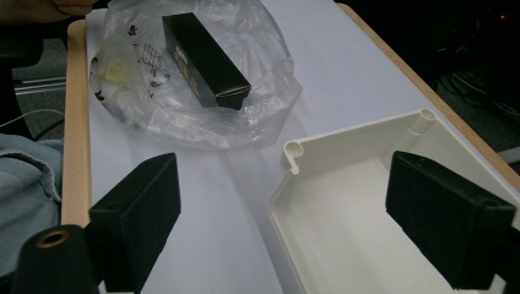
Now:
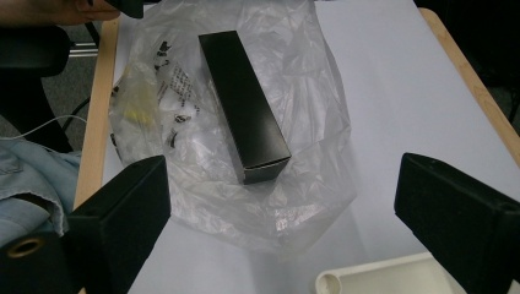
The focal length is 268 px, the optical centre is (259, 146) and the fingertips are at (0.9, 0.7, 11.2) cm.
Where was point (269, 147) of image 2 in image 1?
[233, 81]
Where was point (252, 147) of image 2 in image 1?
[220, 82]
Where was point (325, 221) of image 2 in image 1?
[285, 112]
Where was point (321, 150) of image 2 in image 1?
[273, 74]
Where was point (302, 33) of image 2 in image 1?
[245, 3]
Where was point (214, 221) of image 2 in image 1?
[196, 131]
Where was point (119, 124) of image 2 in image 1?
[103, 83]
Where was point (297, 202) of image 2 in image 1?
[262, 107]
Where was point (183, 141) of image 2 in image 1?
[160, 99]
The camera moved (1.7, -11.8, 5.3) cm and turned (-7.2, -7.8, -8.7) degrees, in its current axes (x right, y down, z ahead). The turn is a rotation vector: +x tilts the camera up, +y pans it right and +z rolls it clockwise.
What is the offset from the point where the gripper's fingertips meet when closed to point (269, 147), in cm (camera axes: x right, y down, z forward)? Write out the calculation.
Match in image 1: (233, 81)
Lens distortion: small
Corrected for the turn = (233, 81) rotated by (7.2, 7.8, 8.7) degrees = (282, 44)
Parallax in y = 44 - 147 = -103 px
Pixels from centre = 44 - 146 = -102 px
Depth = (focal length * move down - pixels from centre * move ahead) / parallax = (268 * (-11.8) - (-102) * 5.3) / (-103) = (-3162.4 - (-540.6)) / (-103) = -2621.8 / (-103) = 25.5 cm
Right of the camera = (x - centre x) * depth / focal length = (269 - 259) * 25.5 / 268 = 1.0 cm
Down from the camera = (y - centre y) * depth / focal length = (147 - 146) * 25.5 / 268 = 0.1 cm
Offset = (right, down, depth) - fingertips = (1.0, 0.1, 25.5) - (0.9, 0.7, 11.2) = (0.1, -0.6, 14.3) cm
Between the fingers? no
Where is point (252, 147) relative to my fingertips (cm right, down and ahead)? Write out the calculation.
Match in image 1: (220, 82)
Lens distortion: small
Corrected for the turn = (220, 82) rotated by (7.2, 7.8, 8.7) degrees = (269, 43)
Parallax in y = 43 - 147 = -104 px
Pixels from centre = 43 - 146 = -103 px
Depth = (focal length * move down - pixels from centre * move ahead) / parallax = (268 * (-11.8) - (-103) * 5.3) / (-104) = (-3162.4 - (-545.9)) / (-104) = -2616.5 / (-104) = 25.2 cm
Right of the camera = (x - centre x) * depth / focal length = (252 - 259) * 25.2 / 268 = -0.7 cm
Down from the camera = (y - centre y) * depth / focal length = (147 - 146) * 25.2 / 268 = 0.1 cm
Offset = (right, down, depth) - fingertips = (-0.7, 0.1, 25.2) - (0.9, 0.7, 11.2) = (-1.6, -0.6, 14.0) cm
Between the fingers? no
